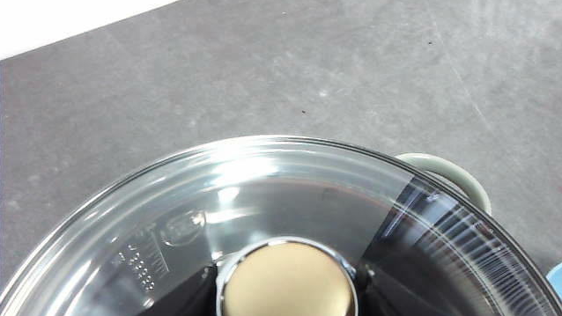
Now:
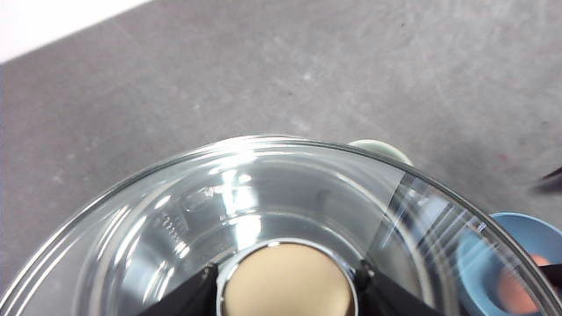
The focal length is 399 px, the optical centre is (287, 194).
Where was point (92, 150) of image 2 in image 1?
[62, 171]
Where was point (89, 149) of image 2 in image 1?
[58, 169]
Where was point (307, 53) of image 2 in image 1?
[323, 69]
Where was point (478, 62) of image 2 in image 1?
[520, 83]
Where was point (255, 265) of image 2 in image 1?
moved
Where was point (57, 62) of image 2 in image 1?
[34, 72]
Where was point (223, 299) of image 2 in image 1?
moved
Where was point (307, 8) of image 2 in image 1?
[322, 23]
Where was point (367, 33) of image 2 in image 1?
[391, 49]
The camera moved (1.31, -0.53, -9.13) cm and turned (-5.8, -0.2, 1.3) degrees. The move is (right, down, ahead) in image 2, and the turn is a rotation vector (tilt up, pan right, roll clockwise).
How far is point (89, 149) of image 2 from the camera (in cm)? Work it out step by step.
Match in image 1: (58, 169)
Lens distortion: small
With the camera's turn undone = (58, 169) rotated by (5.8, 0.2, -1.3) degrees = (56, 133)
Disparity in x = 56 - 89 = -33 px
Pixels from centre = 56 - 287 = -231 px
Depth = (focal length * move right - pixels from centre * move ahead) / disparity = (399 * 1.31 - (-231) * (-9.13)) / (-33) = (522.69 - 2109.03) / (-33) = -1586.34 / (-33) = 48.1 cm
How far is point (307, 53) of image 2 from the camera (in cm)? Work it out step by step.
Match in image 1: (323, 69)
Lens distortion: small
With the camera's turn undone = (323, 69) rotated by (5.8, 0.2, -1.3) degrees = (322, 22)
Disparity in y = 22 - 53 = -31 px
Pixels from centre = 22 - 194 = -172 px
Depth = (focal length * move down - pixels from centre * move ahead) / disparity = (399 * (-0.53) - (-172) * (-9.13)) / (-31) = (-211.47 - 1570.36) / (-31) = -1781.83 / (-31) = 57.5 cm
